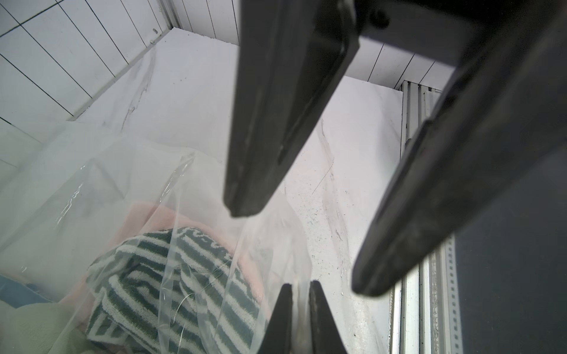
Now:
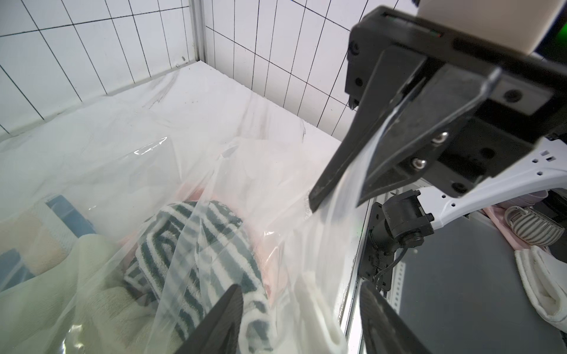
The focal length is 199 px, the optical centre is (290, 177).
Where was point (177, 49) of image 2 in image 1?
[144, 21]
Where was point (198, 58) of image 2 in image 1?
[170, 25]
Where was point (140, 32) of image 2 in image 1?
[96, 11]
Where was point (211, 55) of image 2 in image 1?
[184, 16]
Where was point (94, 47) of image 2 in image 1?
[55, 46]
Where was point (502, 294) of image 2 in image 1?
out of view
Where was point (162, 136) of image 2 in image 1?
[161, 128]
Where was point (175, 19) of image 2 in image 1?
out of view
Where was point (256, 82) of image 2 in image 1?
hidden
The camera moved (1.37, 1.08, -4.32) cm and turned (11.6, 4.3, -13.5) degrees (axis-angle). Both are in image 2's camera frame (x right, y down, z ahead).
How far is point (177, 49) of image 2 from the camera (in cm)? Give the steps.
Match in image 1: (144, 21)
Lens distortion: small, but non-square pixels can throw off triangulation
Depth by eye: about 63.3 cm
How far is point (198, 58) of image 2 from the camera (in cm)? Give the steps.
Match in image 1: (170, 25)
Lens distortion: small, but non-square pixels can throw off triangulation
Depth by eye: about 71.4 cm
